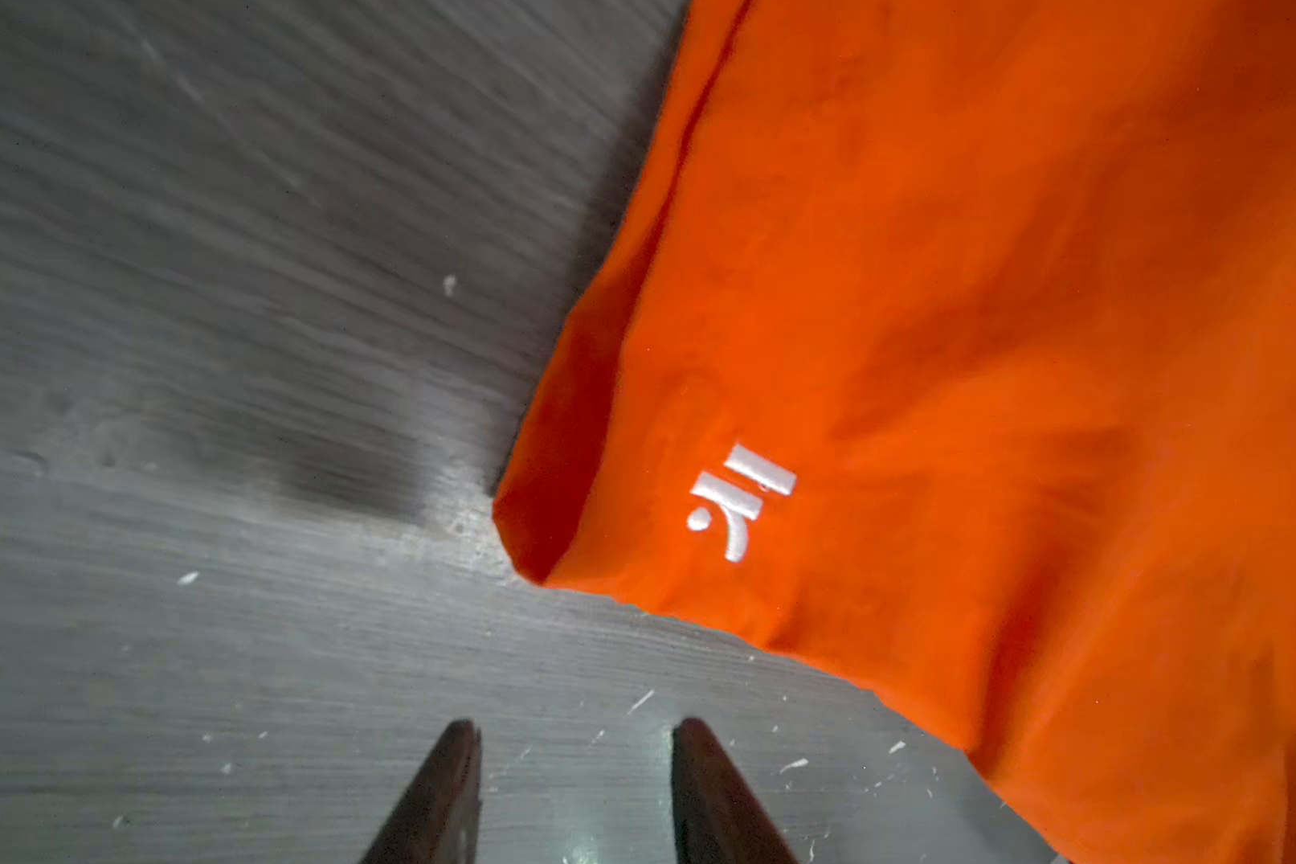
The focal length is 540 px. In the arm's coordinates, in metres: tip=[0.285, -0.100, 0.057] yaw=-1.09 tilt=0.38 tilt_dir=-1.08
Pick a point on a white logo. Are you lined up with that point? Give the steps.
White logo: at (737, 501)
Spot straight below the gripper: (493, 589)
Offset right in the picture ≈ 0.060 m
Offset up in the picture ≈ 0.016 m
Picture right, in the arm's axes = (cos(yaw), sin(yaw)) = (cos(-1.09), sin(-1.09)) = (0.462, -0.887)
Picture up, in the arm's axes = (-sin(yaw), cos(yaw)) = (0.887, 0.462)
Move = offset right × picture right + offset up × picture up = 0.060 × (0.462, -0.887) + 0.016 × (0.887, 0.462) = (0.042, -0.046) m
New position = tip + move = (0.285, -0.100) + (0.042, -0.046) = (0.327, -0.146) m
Distance to move = √(0.042² + (-0.046)²) = 0.062 m
Lined up (within 0.02 m)? 0.062 ≥ 0.02, so no
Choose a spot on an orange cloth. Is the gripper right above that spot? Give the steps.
Orange cloth: at (962, 274)
Spot straight below the gripper: (493, 589)
Offset right in the picture ≈ 0.104 m
Offset up in the picture ≈ 0.067 m
Picture right, in the arm's axes = (cos(yaw), sin(yaw)) = (cos(-1.09), sin(-1.09)) = (0.462, -0.887)
Picture up, in the arm's axes = (-sin(yaw), cos(yaw)) = (0.887, 0.462)
Move = offset right × picture right + offset up × picture up = 0.104 × (0.462, -0.887) + 0.067 × (0.887, 0.462) = (0.107, -0.061) m
New position = tip + move = (0.285, -0.100) + (0.107, -0.061) = (0.392, -0.161) m
Distance to move = √(0.107² + (-0.061)²) = 0.123 m
Lined up (within 0.02 m)? 0.123 ≥ 0.02, so no
